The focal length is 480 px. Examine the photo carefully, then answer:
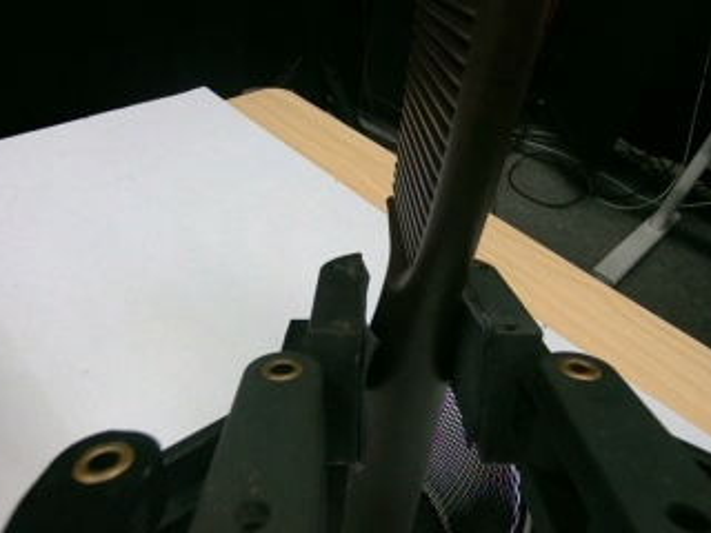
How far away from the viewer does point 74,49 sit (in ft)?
2.82

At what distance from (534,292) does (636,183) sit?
163.4cm

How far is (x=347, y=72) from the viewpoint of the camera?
1674 millimetres

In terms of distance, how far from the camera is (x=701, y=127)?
4.720ft

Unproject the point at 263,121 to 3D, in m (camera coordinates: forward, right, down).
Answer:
(0.499, -0.095, -0.150)

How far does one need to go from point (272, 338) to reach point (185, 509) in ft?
0.73

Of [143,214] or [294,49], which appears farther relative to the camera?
[294,49]

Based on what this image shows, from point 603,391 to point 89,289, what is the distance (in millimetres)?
303

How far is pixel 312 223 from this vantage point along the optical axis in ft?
1.20

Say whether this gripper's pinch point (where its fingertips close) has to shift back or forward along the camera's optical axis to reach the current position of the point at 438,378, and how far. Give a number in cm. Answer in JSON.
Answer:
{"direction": "back", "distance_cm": 2.0}

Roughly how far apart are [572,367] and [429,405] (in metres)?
0.03

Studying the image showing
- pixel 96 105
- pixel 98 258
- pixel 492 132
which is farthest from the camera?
pixel 96 105

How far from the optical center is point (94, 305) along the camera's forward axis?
0.947 feet

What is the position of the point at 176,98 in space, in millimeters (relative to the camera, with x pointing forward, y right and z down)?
(473, -174, -164)

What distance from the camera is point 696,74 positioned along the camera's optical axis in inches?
54.71

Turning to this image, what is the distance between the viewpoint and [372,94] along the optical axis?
1738mm

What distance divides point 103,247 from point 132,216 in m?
0.04

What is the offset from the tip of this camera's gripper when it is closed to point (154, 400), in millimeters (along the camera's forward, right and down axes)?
(137, -114, 63)

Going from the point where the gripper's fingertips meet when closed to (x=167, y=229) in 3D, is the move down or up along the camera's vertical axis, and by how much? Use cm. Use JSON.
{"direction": "up", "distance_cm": 3.2}

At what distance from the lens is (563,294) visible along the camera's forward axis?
0.36m

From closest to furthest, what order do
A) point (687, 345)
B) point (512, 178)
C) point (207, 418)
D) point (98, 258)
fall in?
point (207, 418), point (98, 258), point (687, 345), point (512, 178)

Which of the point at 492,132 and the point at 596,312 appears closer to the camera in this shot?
the point at 492,132

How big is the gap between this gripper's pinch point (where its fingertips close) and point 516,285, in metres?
0.27

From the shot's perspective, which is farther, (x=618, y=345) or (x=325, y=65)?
(x=325, y=65)

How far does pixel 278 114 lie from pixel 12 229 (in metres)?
0.28

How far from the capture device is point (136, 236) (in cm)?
33.4

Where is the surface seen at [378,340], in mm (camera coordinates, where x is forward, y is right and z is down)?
(91, 4, 14)
